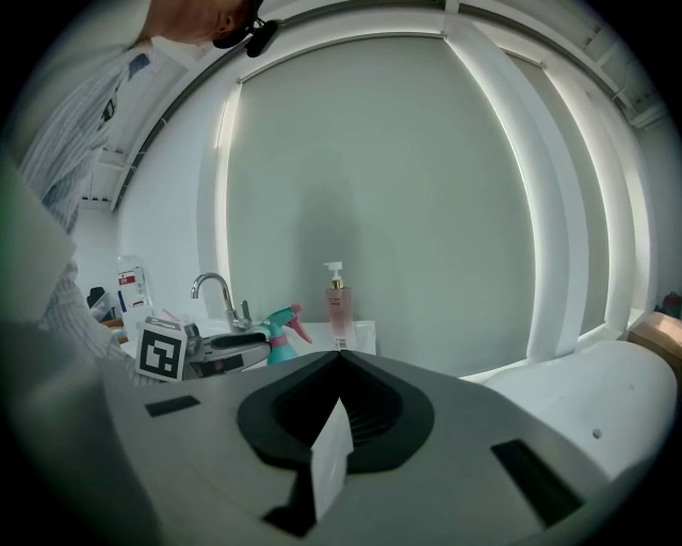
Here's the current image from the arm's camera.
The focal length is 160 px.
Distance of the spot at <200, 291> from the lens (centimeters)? 65.2 cm.
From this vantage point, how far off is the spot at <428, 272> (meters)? 0.573 m.
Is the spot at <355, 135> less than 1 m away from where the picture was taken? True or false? True.
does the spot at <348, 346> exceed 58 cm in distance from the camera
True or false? False.
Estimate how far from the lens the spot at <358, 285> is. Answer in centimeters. 63.6 cm.
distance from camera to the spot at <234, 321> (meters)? 0.530 m.
